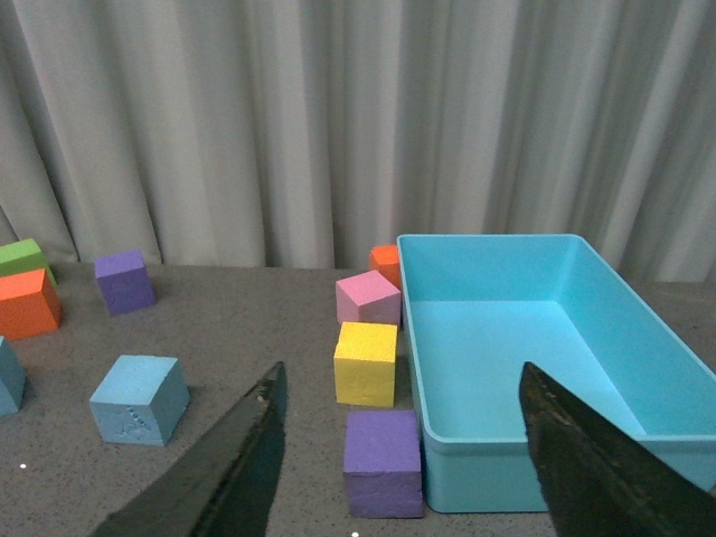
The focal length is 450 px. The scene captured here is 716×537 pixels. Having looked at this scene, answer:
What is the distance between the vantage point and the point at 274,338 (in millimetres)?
564

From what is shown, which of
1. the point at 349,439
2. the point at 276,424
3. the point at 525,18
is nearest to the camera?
the point at 276,424

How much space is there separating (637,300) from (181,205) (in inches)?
24.36

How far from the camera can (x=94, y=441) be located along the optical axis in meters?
0.429

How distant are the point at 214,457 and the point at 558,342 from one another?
55.2 centimetres

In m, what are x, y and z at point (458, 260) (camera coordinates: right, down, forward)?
(0.134, -0.019, 0.602)

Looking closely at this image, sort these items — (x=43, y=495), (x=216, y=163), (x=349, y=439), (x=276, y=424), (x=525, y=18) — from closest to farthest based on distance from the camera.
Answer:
(x=276, y=424) < (x=349, y=439) < (x=43, y=495) < (x=525, y=18) < (x=216, y=163)

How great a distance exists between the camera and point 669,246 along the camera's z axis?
0.684 m

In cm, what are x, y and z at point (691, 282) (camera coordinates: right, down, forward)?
(51.2, 1.3, 67.7)

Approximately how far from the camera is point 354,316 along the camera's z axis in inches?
20.98

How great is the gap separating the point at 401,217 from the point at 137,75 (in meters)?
0.421

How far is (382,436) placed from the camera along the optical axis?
358mm

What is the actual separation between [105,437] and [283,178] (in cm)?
40.3

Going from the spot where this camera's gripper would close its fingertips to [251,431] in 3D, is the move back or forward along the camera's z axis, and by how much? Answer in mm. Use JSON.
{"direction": "back", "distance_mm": 25}

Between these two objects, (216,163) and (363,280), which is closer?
(363,280)

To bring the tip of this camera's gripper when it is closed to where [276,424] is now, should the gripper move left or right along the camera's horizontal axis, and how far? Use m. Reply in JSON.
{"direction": "left", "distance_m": 0.024}

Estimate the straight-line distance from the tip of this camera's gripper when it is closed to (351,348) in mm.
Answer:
348

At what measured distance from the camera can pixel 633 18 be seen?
0.549m

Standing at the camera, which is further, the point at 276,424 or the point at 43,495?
the point at 43,495

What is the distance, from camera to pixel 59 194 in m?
0.694

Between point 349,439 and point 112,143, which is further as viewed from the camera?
point 112,143

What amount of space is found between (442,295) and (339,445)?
10.99 inches

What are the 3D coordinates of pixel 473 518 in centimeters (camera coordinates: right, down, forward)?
(9.3, 19.9, 35.9)

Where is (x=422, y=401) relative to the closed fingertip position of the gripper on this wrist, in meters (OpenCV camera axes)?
(0.040, 0.072, 0.232)

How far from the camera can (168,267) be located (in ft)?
2.358

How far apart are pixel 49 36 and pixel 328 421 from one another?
1.883 ft

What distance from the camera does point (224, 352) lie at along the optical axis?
53.9 cm
